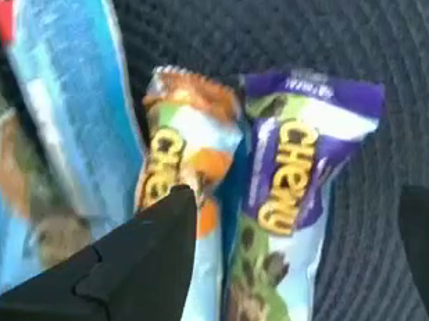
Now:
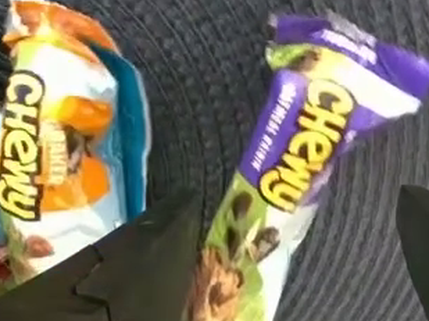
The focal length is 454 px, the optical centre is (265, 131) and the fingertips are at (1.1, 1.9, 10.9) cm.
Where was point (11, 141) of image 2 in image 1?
[153, 182]
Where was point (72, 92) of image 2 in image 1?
[206, 144]
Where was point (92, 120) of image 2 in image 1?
[218, 167]
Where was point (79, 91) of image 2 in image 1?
[211, 143]
